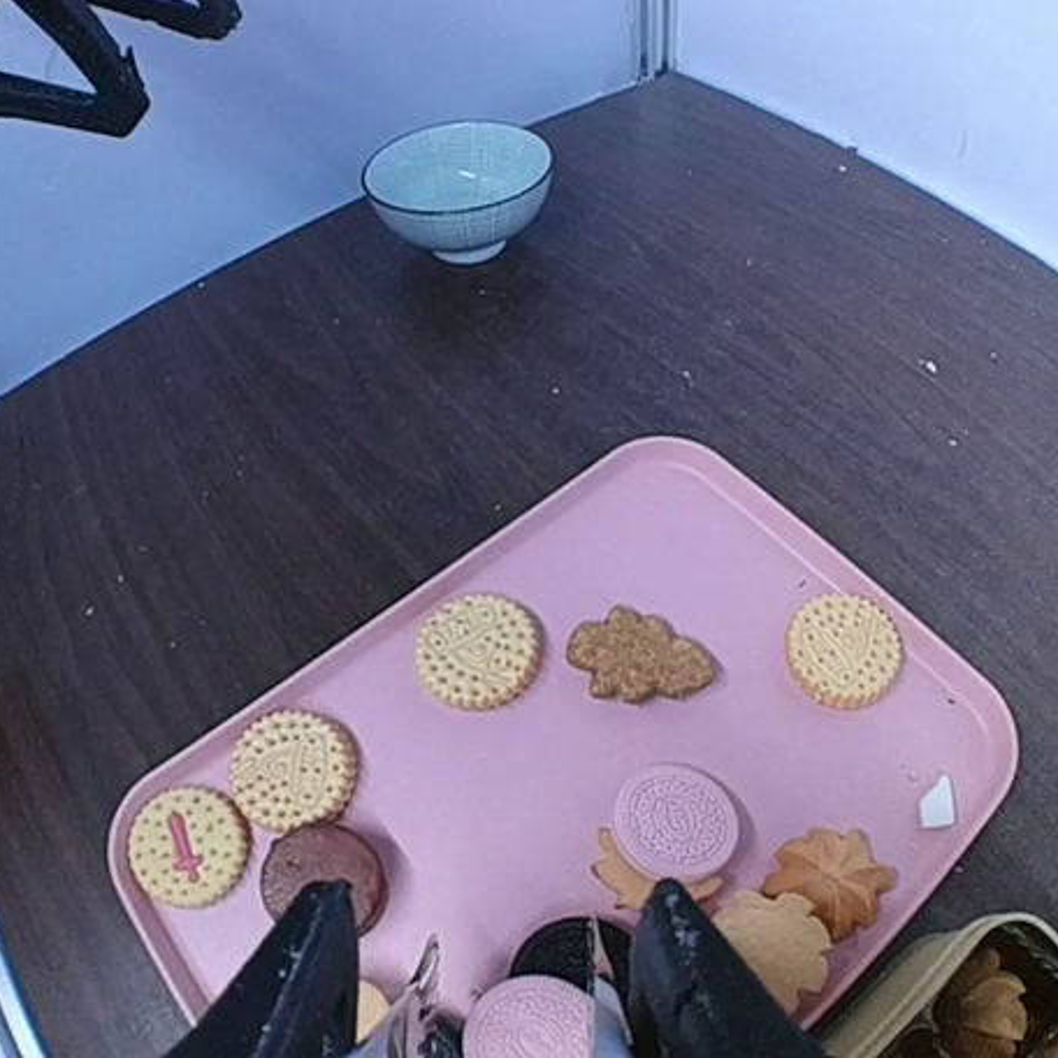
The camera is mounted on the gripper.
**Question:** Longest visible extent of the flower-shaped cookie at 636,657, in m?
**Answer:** 0.056

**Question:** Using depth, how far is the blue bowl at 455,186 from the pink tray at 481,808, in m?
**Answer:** 0.367

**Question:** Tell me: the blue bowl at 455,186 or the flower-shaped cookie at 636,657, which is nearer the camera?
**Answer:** flower-shaped cookie

